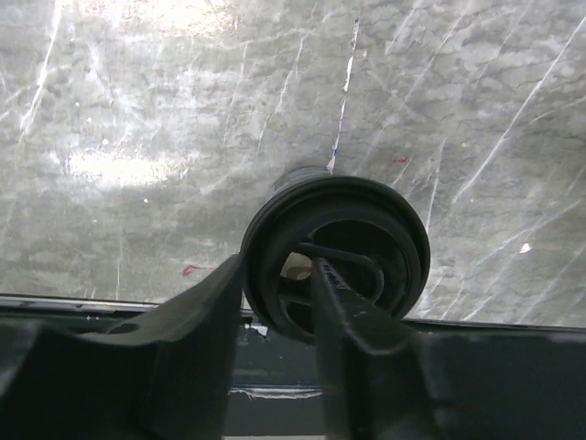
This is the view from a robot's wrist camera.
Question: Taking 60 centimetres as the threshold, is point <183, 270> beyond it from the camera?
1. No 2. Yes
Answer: 1

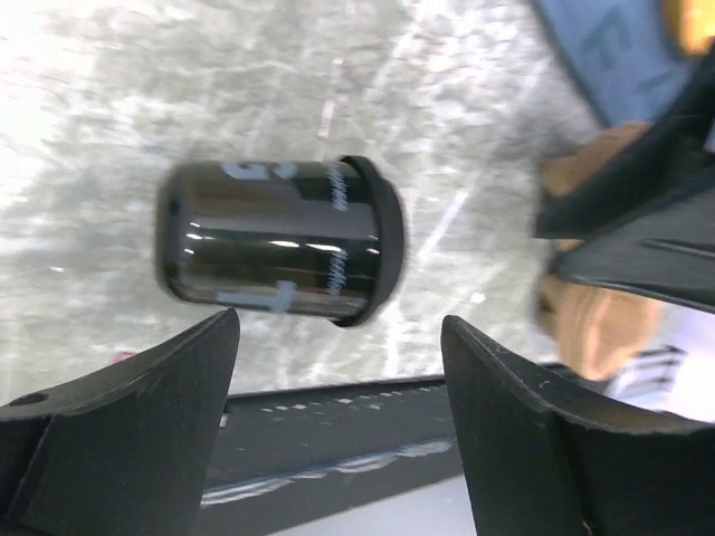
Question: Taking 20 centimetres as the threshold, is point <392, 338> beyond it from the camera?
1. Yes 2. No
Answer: 1

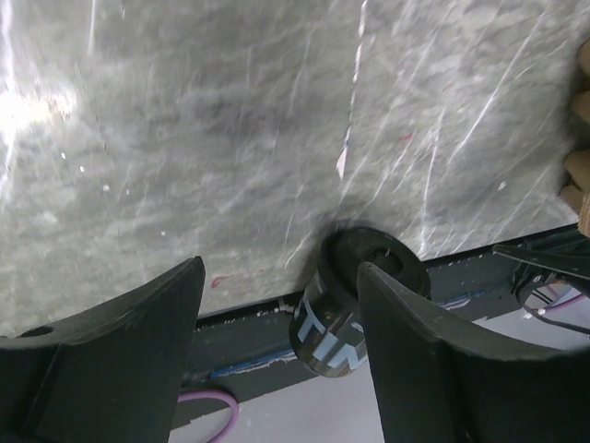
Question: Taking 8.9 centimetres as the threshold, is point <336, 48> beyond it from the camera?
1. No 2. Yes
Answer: 2

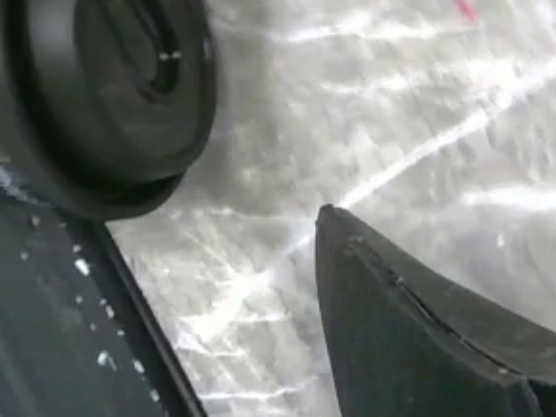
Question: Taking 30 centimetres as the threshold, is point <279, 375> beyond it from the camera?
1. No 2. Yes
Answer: 1

